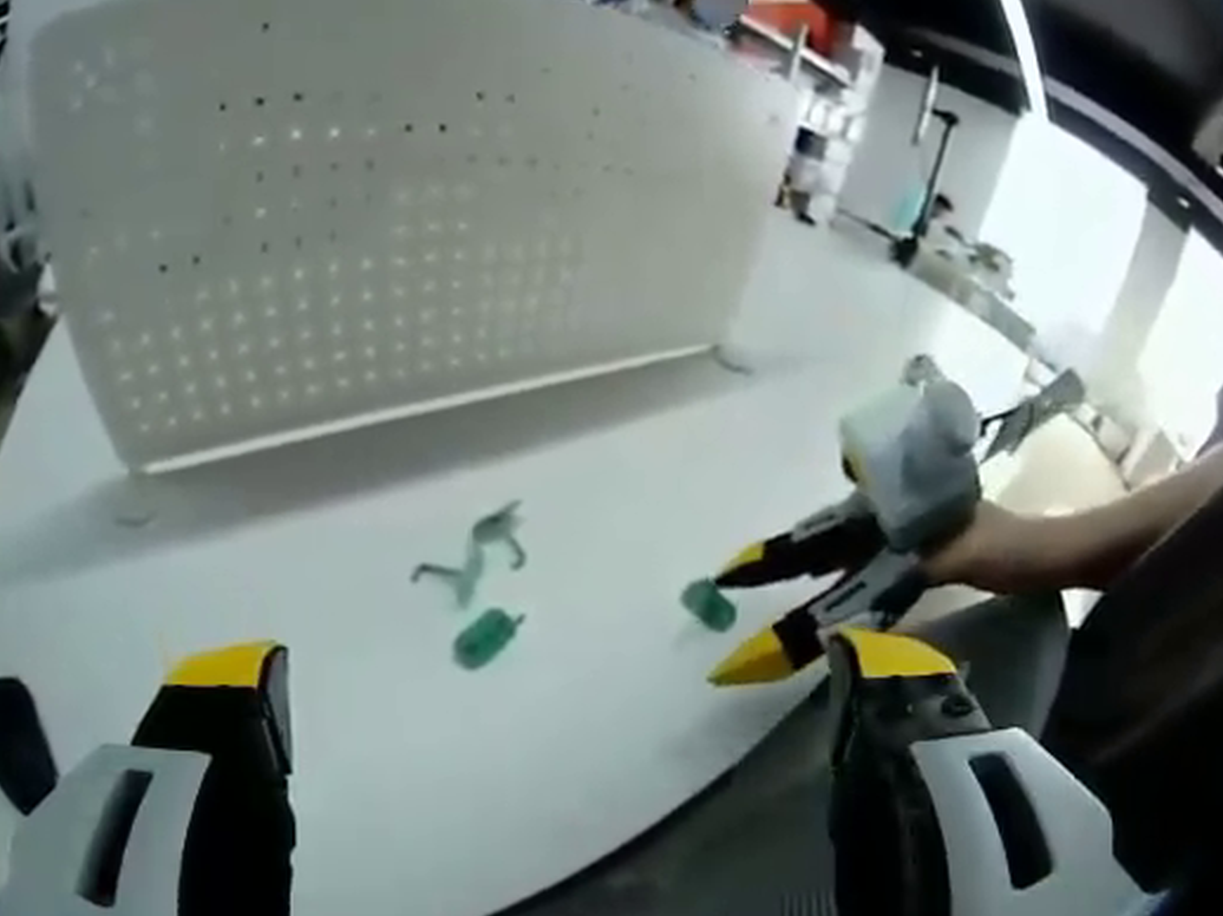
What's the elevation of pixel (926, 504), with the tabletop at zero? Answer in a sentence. Its height is 18 cm.
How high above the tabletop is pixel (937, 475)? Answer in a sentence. Its height is 19 cm.
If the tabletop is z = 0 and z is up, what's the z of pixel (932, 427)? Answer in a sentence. Its height is 21 cm.
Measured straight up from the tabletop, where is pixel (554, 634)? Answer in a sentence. It's 0 cm up.
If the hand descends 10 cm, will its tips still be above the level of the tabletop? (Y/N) Y
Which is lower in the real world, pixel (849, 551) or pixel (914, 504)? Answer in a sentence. Pixel (849, 551) is lower.
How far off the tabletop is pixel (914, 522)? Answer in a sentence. Its height is 17 cm.
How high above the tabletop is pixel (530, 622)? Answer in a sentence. It's 0 cm up.
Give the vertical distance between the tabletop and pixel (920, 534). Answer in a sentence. Its height is 16 cm.
